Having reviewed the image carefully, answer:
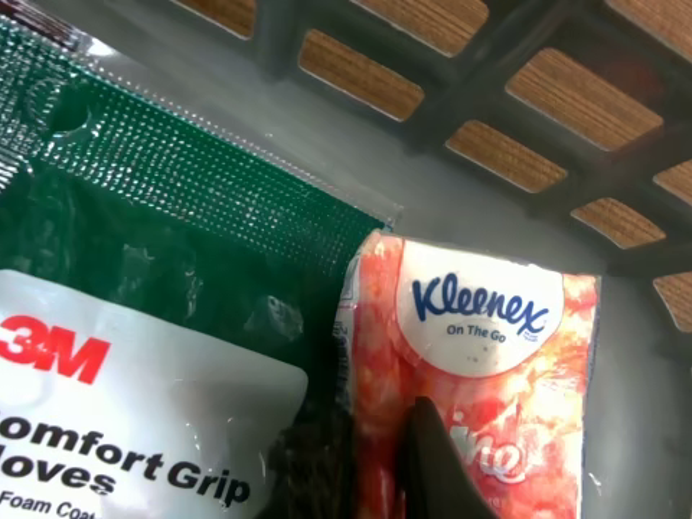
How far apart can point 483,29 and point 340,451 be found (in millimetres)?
69

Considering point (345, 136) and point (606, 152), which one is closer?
point (606, 152)

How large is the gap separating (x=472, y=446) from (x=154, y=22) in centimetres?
10.3

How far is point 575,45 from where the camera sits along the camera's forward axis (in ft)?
0.218

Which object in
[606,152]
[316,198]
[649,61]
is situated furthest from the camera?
[316,198]

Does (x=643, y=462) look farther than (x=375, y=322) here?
Yes

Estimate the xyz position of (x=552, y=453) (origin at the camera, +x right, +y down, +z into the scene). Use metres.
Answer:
(0.039, 0.036, 0.084)

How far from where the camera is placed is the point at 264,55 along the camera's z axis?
0.097 metres

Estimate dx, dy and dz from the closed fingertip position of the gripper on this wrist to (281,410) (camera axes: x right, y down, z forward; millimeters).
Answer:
(-20, -3, 3)

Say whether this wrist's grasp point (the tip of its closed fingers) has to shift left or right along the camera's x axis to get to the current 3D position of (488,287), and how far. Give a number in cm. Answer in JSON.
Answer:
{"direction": "right", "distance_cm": 2.0}

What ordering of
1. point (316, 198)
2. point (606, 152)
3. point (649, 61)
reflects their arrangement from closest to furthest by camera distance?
point (649, 61) < point (606, 152) < point (316, 198)

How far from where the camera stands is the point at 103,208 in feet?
0.297

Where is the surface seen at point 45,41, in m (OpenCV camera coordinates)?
(-0.054, -0.039, 0.088)

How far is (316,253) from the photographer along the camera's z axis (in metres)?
0.106

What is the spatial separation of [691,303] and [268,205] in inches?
3.98

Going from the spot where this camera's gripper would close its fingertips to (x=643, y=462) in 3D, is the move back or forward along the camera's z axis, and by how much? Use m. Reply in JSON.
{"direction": "forward", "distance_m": 0.019}

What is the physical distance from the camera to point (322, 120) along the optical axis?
10.6 cm

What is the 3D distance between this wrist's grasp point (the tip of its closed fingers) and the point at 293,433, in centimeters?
1.8

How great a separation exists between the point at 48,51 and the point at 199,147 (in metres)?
0.030

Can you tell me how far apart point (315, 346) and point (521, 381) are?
0.044 meters

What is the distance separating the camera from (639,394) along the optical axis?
117 millimetres

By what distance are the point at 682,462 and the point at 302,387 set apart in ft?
0.315

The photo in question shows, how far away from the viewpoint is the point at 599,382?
120mm

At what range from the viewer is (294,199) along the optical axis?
0.104 metres

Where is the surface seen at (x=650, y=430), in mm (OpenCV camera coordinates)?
(79, 45, 115)

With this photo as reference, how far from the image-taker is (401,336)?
0.275ft
